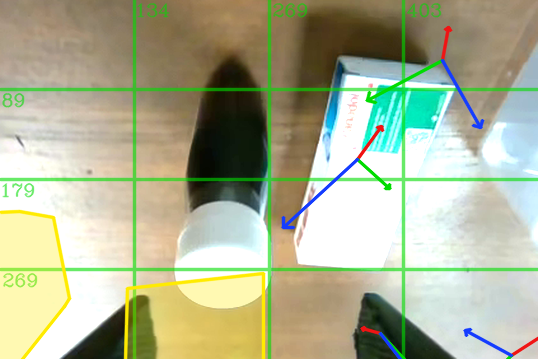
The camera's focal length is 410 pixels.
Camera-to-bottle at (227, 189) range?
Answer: It's 14.1 cm away.
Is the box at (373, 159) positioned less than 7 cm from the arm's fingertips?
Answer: No.
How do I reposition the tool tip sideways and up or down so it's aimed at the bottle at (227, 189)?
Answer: Go 1.0 cm left and 0.4 cm up.
